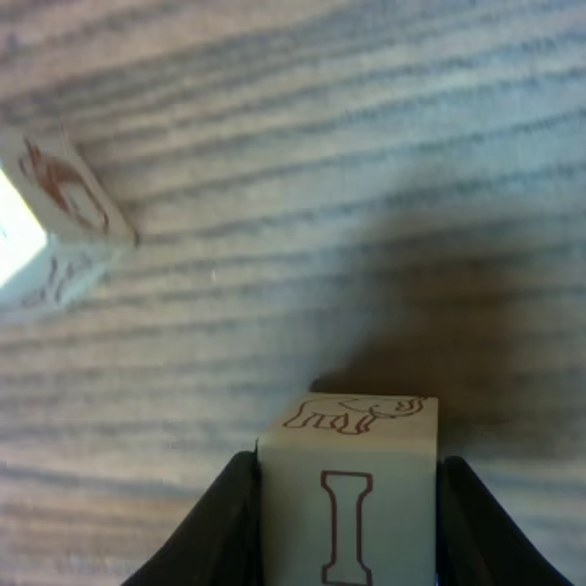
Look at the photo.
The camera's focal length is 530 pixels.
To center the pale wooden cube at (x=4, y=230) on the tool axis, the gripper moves 67 mm left and 41 mm up.
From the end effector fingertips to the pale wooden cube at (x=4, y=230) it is 81 mm.
